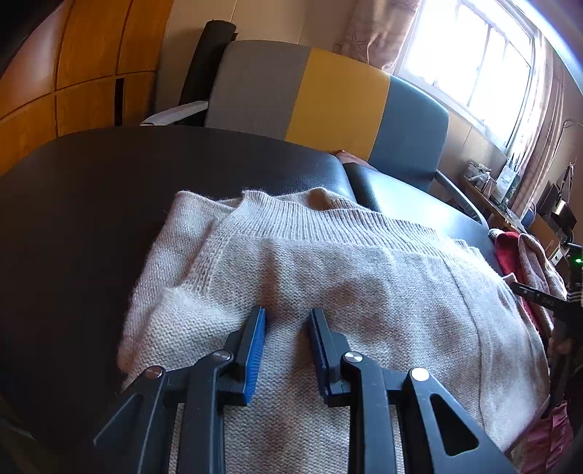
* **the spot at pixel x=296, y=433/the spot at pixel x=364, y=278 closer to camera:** spot at pixel x=296, y=433
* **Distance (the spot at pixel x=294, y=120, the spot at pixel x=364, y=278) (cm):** 93.2
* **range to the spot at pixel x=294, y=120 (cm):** 86.7
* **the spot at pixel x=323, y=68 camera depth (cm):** 73.1
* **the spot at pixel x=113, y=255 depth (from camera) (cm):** 15.1
